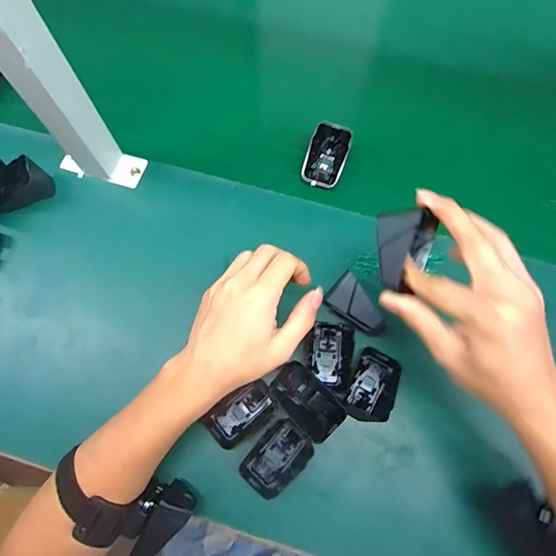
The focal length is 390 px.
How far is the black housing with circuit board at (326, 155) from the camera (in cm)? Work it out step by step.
Edges: (336, 124), (316, 186)
Physical size ≈ 8.1 cm
Size in pixels = √((336 − 316)² + (186 − 124)²) = 65 px
Distance = focal length × physical size / size in pixels = 390 × 8.1 / 65 = 48.6 cm
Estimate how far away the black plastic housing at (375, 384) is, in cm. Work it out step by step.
Edges: (386, 354), (360, 421)
Physical size ≈ 7.2 cm
Size in pixels = √((386 − 360)² + (421 − 354)²) = 72 px
Distance = focal length × physical size / size in pixels = 390 × 7.2 / 72 = 39.0 cm
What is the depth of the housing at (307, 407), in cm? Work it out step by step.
Edges: (278, 373), (335, 429)
Physical size ≈ 7.7 cm
Size in pixels = √((335 − 278)² + (429 − 373)²) = 80 px
Distance = focal length × physical size / size in pixels = 390 × 7.7 / 80 = 37.5 cm
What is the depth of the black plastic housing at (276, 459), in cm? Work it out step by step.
Edges: (301, 433), (250, 486)
Physical size ≈ 6.9 cm
Size in pixels = √((301 − 250)² + (486 − 433)²) = 74 px
Distance = focal length × physical size / size in pixels = 390 × 6.9 / 74 = 36.4 cm
